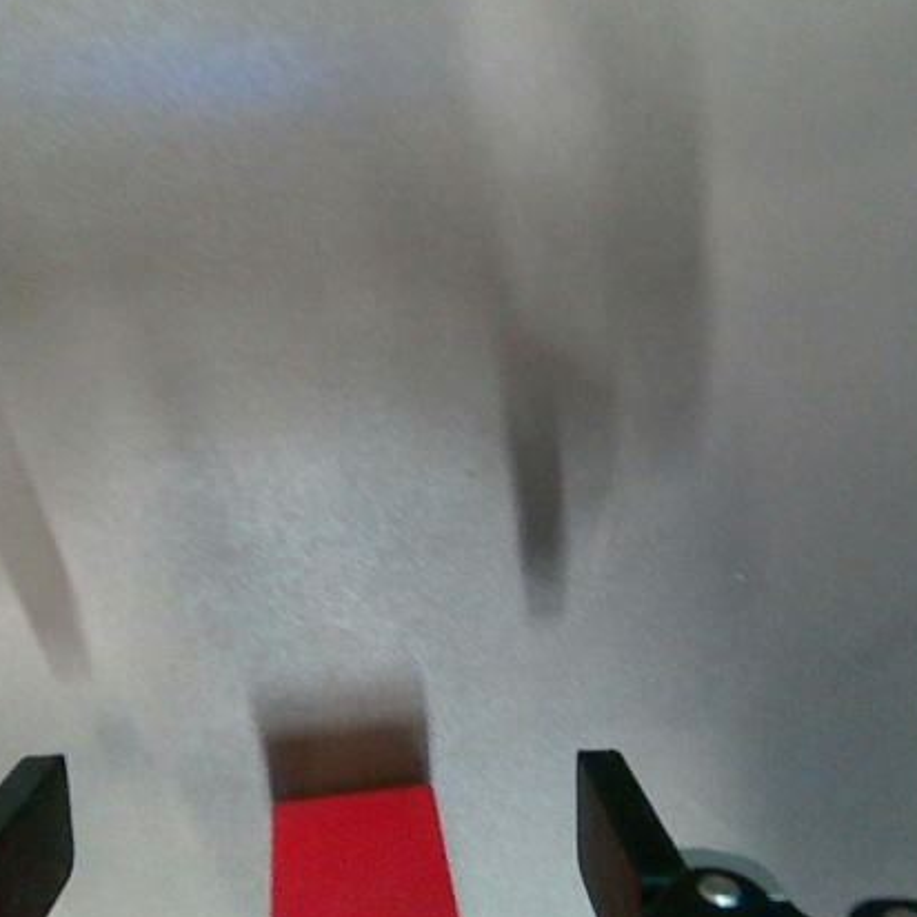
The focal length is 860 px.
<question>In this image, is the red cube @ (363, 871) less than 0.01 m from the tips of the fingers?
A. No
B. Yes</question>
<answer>A.</answer>
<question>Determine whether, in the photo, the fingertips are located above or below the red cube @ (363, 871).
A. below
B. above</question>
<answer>B.</answer>
